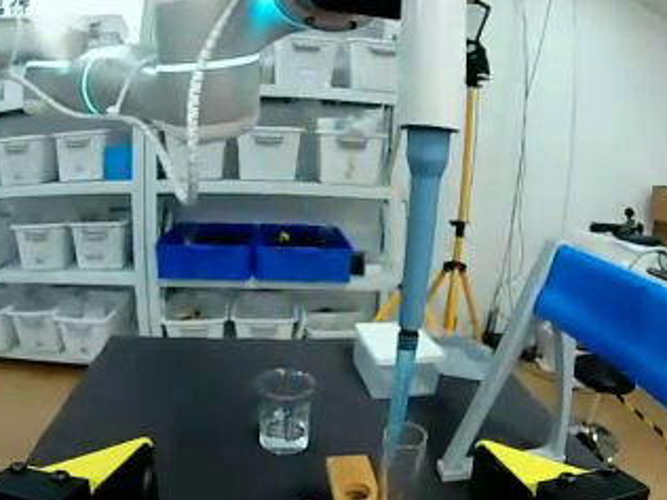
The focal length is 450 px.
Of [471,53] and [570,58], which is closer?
[471,53]

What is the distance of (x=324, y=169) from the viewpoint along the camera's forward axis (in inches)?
74.19

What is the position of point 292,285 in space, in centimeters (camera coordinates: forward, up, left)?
(191.6, -15.4, 17.8)

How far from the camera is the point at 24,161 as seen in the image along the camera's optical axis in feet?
5.550

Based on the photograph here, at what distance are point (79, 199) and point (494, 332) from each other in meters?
2.654

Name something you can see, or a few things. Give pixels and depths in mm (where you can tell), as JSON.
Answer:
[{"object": "slim white-and-blue plastic pipette", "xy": [429, 53], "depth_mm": 143}, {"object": "clear glass test tube", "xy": [399, 494]}]

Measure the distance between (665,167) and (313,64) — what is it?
2794mm

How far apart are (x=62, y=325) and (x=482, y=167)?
242.6cm

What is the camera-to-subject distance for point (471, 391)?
2.051 ft

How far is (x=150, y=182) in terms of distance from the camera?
1785 millimetres

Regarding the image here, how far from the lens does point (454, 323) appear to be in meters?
2.204

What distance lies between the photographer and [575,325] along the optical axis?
1.072 ft

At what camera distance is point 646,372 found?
0.778 ft

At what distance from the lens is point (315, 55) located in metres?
1.803

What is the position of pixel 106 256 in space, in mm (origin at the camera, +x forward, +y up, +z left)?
(1896, -12, 1058)

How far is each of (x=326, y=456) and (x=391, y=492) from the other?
0.998 feet

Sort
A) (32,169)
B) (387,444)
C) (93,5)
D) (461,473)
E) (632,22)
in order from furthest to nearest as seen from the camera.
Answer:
(632,22), (93,5), (32,169), (461,473), (387,444)

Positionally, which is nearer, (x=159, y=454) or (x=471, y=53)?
(x=159, y=454)
